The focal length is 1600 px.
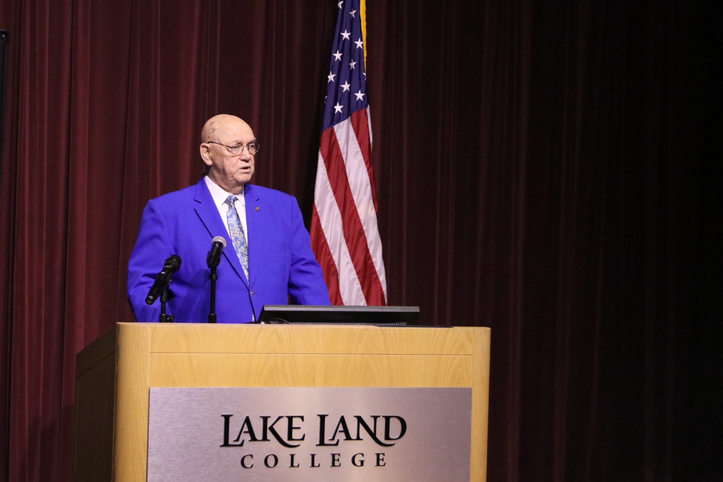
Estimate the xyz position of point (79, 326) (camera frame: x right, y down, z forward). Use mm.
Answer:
(-1393, 424, 7883)

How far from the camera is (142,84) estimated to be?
27.5 ft

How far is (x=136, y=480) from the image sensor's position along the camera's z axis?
3.21m

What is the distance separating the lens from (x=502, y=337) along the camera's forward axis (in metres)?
9.73

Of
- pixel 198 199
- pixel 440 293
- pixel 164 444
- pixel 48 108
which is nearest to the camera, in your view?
pixel 164 444

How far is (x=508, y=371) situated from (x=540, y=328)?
419 mm

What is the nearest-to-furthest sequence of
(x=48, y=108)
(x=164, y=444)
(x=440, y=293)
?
1. (x=164, y=444)
2. (x=48, y=108)
3. (x=440, y=293)

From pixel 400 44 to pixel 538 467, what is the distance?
272 cm

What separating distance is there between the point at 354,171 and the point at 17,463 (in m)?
2.35

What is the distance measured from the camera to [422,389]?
11.4ft

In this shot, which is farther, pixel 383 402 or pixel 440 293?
pixel 440 293

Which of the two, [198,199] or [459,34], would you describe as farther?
[459,34]

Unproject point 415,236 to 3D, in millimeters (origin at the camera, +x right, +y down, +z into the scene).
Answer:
(321, -28, 9508)

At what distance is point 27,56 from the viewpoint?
7.89 meters

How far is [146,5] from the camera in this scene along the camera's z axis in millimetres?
8445

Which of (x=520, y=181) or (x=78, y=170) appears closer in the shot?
(x=78, y=170)

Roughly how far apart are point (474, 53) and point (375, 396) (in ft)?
21.6

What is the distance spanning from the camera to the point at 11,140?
788 cm

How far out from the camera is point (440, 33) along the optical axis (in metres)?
9.66

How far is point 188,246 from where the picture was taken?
6.09 metres

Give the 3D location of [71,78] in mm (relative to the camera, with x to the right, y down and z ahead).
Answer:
(-1471, -822, 8102)

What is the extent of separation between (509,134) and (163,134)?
2446 millimetres

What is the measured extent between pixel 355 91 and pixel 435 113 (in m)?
1.06
